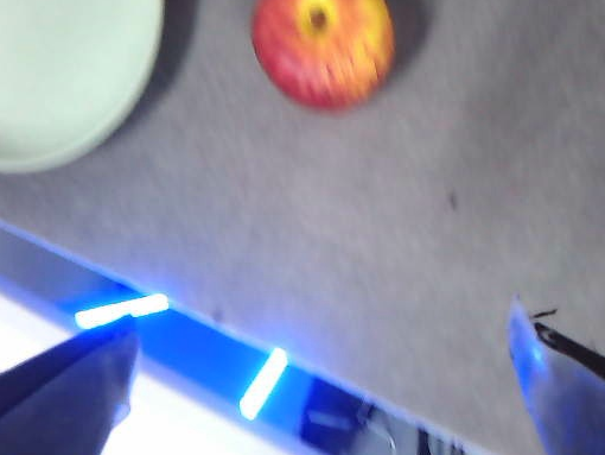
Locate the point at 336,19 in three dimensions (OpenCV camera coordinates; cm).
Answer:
(1.6, -10.1, 25.8)

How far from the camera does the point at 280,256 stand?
0.336m

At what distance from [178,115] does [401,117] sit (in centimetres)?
13.9

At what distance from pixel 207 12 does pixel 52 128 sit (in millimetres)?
122

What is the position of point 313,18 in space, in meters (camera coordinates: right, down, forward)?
(0.006, -0.103, 0.262)

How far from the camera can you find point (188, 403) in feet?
1.163

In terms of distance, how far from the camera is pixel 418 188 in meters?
0.316

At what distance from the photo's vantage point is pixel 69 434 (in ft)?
0.328

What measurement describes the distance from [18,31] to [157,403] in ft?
0.840

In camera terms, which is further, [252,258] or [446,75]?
[252,258]

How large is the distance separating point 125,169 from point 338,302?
161 millimetres

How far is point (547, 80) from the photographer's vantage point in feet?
0.971

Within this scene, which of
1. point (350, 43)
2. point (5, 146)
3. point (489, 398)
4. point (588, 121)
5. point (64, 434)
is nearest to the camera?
point (64, 434)

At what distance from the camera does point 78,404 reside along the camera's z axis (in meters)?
0.102

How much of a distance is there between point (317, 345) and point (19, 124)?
0.237 metres

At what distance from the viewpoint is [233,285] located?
34.3 cm

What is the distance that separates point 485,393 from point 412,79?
0.193m

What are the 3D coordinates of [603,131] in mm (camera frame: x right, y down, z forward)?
(168, -54, 292)

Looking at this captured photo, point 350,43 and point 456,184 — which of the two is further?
point 456,184

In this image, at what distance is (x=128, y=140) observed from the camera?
349mm

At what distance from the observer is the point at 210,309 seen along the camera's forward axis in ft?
1.139

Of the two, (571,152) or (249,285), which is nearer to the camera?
(571,152)

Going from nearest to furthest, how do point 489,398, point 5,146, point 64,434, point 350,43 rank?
point 64,434
point 350,43
point 489,398
point 5,146
